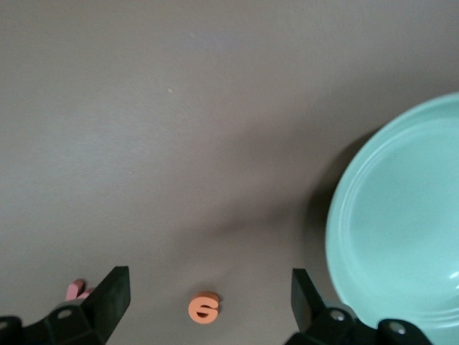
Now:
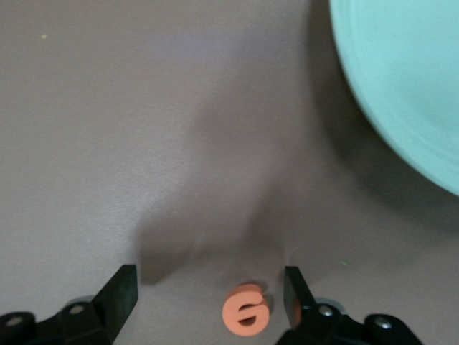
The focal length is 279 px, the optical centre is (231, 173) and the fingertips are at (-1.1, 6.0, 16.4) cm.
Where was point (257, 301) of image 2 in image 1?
[213, 305]
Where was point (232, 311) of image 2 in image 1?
[195, 306]
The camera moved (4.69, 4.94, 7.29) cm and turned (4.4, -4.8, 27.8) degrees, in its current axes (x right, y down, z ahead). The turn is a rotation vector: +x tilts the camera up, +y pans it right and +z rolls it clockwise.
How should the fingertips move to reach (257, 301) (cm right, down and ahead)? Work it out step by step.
Match in image 1: (213, 305)
Lens distortion: small
With the camera's turn undone = (213, 305) rotated by (-4.4, 4.8, -27.8) degrees = (307, 320)
Disparity in x = 307 - 257 = 50 px
Pixels from centre = 307 - 231 = 76 px
Depth = (focal length · move right - pixels from centre · move ahead) / disparity = (279 · 4.69 - 76 · 7.29) / 50 = (1308.51 - 554.04) / 50 = 754.47 / 50 = 15.1 cm
Right of the camera = (x - centre x) · depth / focal length = (257 - 231) · 15.1 / 279 = 1.4 cm
Down from the camera = (y - centre y) · depth / focal length = (301 - 173) · 15.1 / 279 = 6.9 cm
Offset = (right, down, depth) - fingertips = (1.4, 6.9, 15.1) - (-1.1, 6.0, 16.4) = (2.5, 0.9, -1.3) cm
Between the fingers? maybe
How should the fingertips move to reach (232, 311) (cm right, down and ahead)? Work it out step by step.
Match in image 1: (195, 306)
Lens distortion: small
With the camera's turn undone = (195, 306) rotated by (-4.4, 4.8, -27.8) degrees = (291, 329)
Disparity in x = 291 - 232 = 59 px
Pixels from centre = 291 - 231 = 60 px
Depth = (focal length · move right - pixels from centre · move ahead) / disparity = (279 · 4.69 - 60 · 7.29) / 59 = (1308.51 - 437.4) / 59 = 871.11 / 59 = 14.8 cm
Right of the camera = (x - centre x) · depth / focal length = (232 - 231) · 14.8 / 279 = 0.1 cm
Down from the camera = (y - centre y) · depth / focal length = (311 - 173) · 14.8 / 279 = 7.3 cm
Offset = (right, down, depth) - fingertips = (0.1, 7.3, 14.8) - (-1.1, 6.0, 16.4) = (1.2, 1.3, -1.6) cm
Between the fingers? maybe
